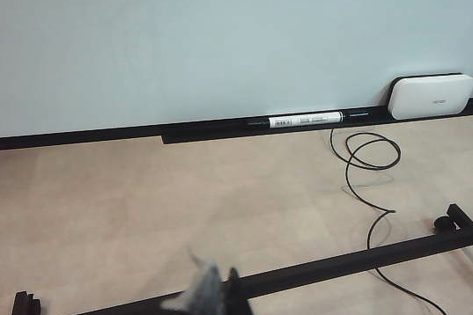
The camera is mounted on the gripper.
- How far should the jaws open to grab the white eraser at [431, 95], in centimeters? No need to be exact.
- 6 cm
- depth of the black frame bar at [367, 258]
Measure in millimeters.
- 795 mm
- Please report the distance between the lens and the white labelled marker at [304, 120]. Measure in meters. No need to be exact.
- 0.54 m
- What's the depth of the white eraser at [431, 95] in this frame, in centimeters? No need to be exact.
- 56 cm
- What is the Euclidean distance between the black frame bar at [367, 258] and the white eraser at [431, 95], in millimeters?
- 386 mm
